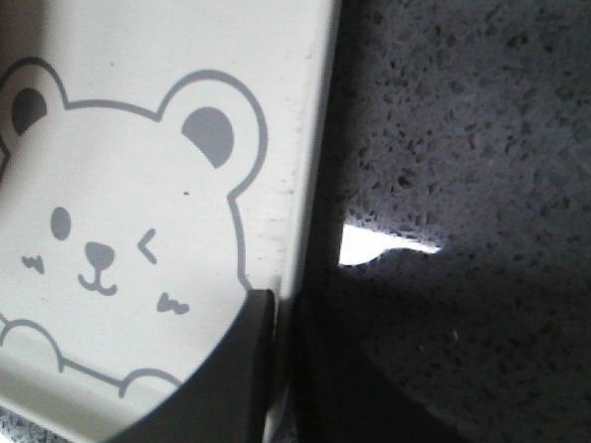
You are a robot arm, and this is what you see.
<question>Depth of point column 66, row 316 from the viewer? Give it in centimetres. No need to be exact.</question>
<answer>Approximately 16 cm</answer>
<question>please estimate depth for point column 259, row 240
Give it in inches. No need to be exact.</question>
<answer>Approximately 5 in</answer>
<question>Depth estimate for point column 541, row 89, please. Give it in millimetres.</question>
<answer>Approximately 102 mm</answer>
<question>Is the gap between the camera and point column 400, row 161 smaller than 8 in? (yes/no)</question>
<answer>Yes</answer>
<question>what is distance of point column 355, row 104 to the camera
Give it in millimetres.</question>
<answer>Approximately 117 mm</answer>
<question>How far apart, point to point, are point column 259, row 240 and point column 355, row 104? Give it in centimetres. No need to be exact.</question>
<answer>Approximately 4 cm</answer>
